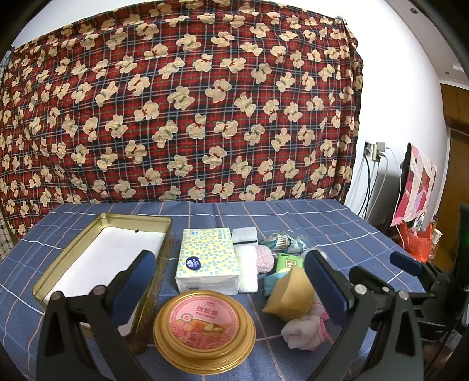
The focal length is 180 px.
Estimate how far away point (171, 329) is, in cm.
14.6
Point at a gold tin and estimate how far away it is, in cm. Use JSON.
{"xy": [201, 343], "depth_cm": 13.6}
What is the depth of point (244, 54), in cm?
41.7
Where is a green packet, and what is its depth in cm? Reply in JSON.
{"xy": [285, 261], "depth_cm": 30.6}
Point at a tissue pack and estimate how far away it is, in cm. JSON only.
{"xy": [207, 263], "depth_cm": 25.3}
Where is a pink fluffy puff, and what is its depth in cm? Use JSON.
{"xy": [264, 253], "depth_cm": 32.1}
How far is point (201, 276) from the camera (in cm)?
23.3
